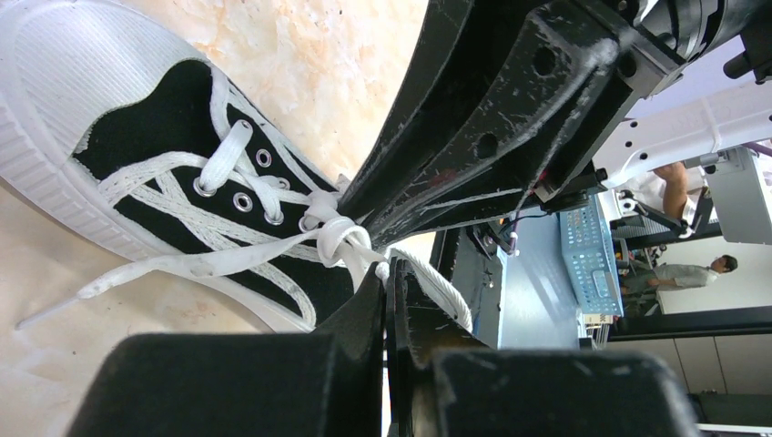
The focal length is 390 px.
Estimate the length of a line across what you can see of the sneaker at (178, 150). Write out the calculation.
Physical size ~ 8.7 cm
Endpoints: (89, 240), (239, 90)
Apparent size = sqrt((239 - 89)**2 + (240 - 90)**2) = 212 px
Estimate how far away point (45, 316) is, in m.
0.14
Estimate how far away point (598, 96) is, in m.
0.13
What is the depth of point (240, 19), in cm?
25.1
